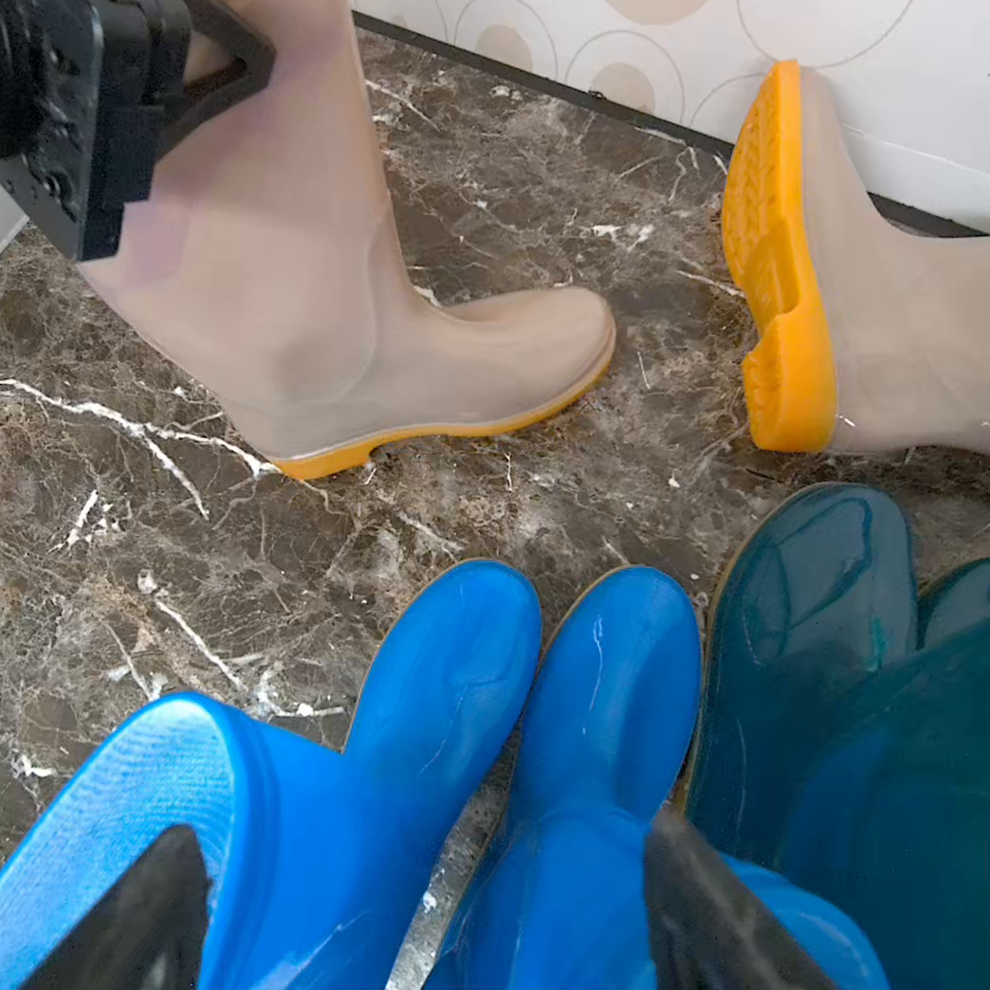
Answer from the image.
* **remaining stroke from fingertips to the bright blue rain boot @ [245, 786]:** 1.9 cm
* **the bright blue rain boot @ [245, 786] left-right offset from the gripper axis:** 3.3 cm left
